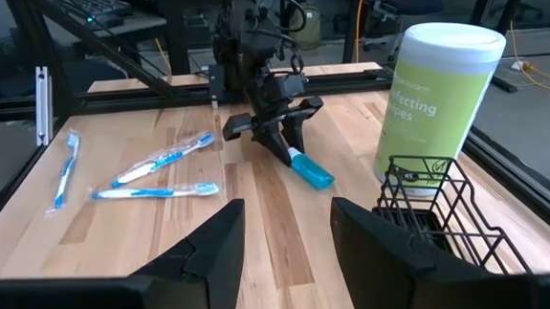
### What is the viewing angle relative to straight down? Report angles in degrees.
53

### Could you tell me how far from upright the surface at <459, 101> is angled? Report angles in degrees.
1

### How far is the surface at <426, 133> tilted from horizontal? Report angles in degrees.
88

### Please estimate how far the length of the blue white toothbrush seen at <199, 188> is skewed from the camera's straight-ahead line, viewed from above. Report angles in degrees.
86

